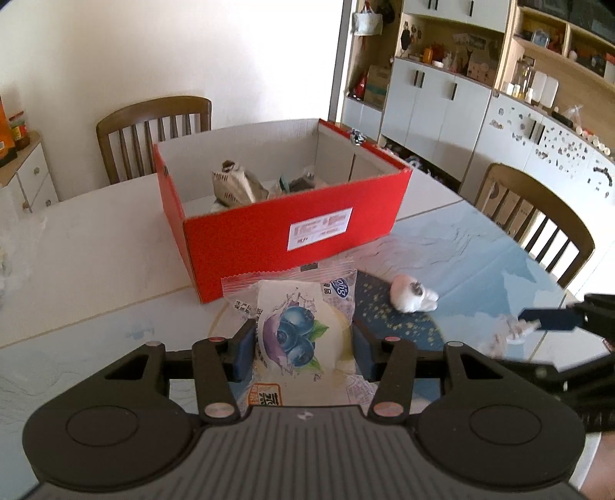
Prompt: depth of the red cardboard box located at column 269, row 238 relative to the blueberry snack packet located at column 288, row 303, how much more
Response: ~14cm.

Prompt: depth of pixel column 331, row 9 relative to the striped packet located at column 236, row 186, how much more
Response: ~60cm.

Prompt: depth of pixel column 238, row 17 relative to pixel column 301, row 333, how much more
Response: ~66cm.

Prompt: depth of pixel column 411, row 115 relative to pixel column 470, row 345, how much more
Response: ~189cm.

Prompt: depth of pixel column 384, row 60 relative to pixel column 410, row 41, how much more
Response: ~33cm.

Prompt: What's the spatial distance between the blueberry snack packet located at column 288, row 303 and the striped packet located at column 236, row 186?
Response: ~21cm.

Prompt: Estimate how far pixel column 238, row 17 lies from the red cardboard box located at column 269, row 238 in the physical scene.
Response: ~106cm.

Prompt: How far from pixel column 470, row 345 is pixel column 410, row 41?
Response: ~277cm.

